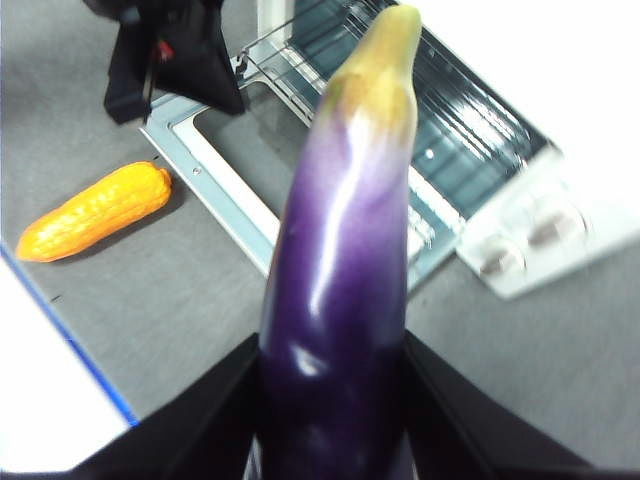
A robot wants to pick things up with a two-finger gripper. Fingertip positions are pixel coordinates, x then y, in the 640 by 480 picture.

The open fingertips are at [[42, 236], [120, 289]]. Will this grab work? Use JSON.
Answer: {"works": false, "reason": "finger_hits_object"}

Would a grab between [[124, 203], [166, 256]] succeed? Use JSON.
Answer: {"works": false, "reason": "finger_hits_object"}

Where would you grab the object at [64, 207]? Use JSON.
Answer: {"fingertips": [[79, 187], [127, 251]]}

